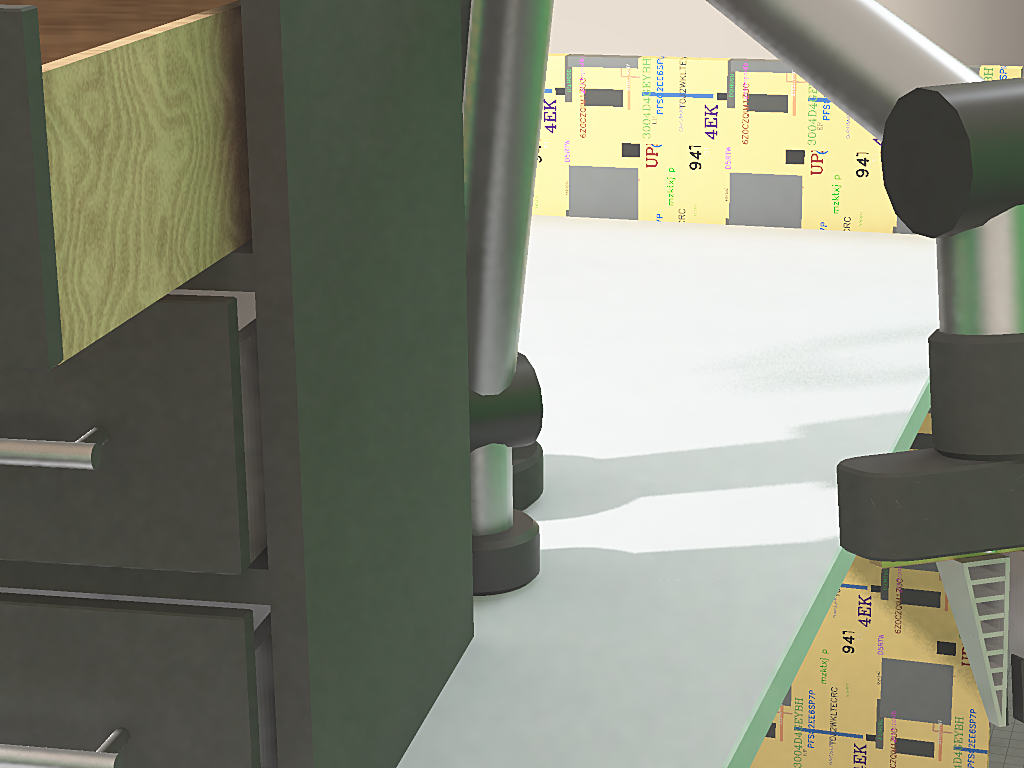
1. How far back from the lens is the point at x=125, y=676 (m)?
0.969 metres
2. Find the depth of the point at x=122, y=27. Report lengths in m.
1.031 metres
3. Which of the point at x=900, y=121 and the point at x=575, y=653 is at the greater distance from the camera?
The point at x=575, y=653
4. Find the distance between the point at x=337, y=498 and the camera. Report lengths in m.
0.994 metres
